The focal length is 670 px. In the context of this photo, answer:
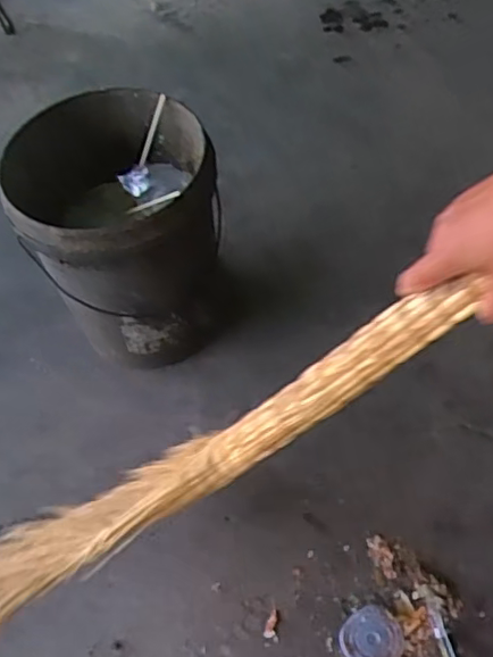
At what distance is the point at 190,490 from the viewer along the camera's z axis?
2.289 ft

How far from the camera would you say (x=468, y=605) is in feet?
3.110

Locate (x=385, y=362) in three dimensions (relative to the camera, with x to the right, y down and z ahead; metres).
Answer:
(0.113, 0.028, 0.540)

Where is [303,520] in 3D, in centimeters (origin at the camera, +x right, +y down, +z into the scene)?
(9.2, 30.6, 104.7)

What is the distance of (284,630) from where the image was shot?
37.23 inches

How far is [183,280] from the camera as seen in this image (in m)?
1.093

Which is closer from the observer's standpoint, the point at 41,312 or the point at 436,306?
the point at 436,306

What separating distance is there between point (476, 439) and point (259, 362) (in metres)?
0.417

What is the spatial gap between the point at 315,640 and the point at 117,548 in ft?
1.266

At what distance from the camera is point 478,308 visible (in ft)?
1.595

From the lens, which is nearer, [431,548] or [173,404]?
[431,548]

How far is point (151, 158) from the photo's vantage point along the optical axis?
1221 millimetres

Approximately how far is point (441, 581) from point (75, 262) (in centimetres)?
71.9

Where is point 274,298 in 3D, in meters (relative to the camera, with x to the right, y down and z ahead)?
(0.053, -0.055, 1.278)

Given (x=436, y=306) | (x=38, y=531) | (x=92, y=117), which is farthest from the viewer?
(x=92, y=117)

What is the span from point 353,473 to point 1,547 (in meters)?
0.547

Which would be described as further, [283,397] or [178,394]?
[178,394]

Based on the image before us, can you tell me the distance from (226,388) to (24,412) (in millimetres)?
361

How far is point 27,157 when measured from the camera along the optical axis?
3.825 ft

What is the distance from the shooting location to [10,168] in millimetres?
1171

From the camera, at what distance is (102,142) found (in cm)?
118.1

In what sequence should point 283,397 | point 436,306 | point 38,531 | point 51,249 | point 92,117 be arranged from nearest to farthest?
point 436,306 < point 283,397 < point 38,531 < point 51,249 < point 92,117

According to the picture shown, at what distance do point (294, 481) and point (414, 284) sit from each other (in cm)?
64.3
